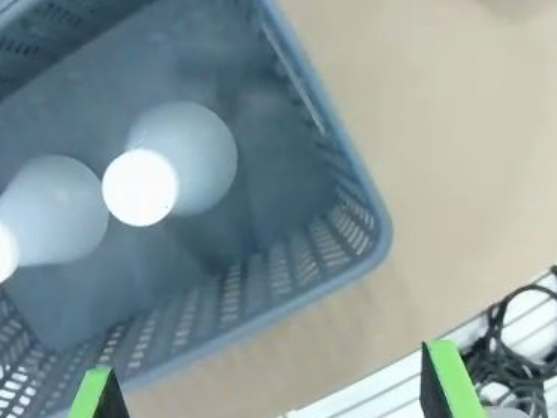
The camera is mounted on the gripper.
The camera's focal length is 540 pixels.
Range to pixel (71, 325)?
42.5 centimeters from the camera.
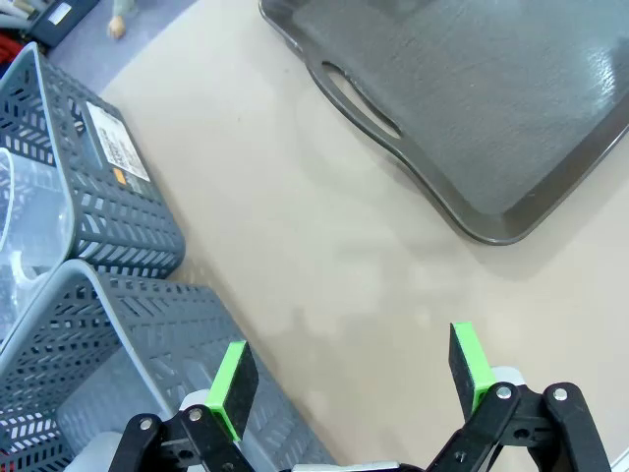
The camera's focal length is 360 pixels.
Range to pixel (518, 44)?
22.7 centimeters from the camera.
